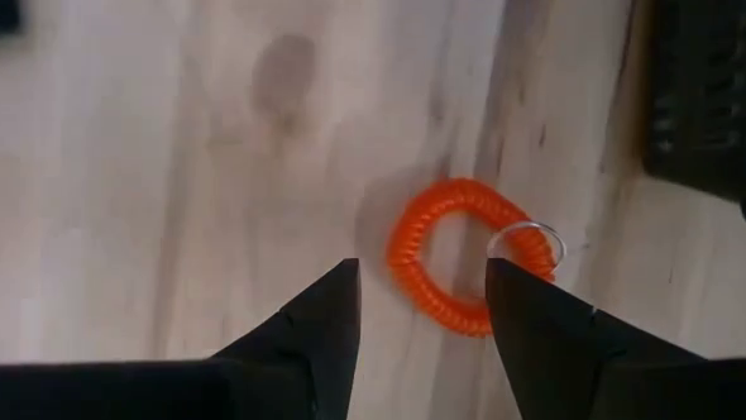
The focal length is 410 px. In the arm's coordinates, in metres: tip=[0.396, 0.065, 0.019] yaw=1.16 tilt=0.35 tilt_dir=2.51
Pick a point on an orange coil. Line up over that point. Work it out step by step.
Orange coil: pixel (453, 195)
Spot straight below the gripper: (420, 258)
Offset right in the image: about 0.011 m
Offset up in the image: about 0.020 m
Image right, in the arm's axes = (cos(yaw), sin(yaw)) = (cos(1.16), sin(1.16)) = (0.399, 0.917)
Image up, in the arm's axes = (-sin(yaw), cos(yaw)) = (-0.917, 0.399)
Move = offset right * image right + offset up * image up = 0.011 * (0.399, 0.917) + 0.020 * (-0.917, 0.399) = (-0.014, 0.018) m
Target = tip + move = (0.396, 0.065) + (-0.014, 0.018) = (0.382, 0.083) m
Distance to move = sqrt((-0.014)^2 + 0.018^2) = 0.023 m
Lined up before moving (within 0.02 m)? 0.023 >= 0.02, so no
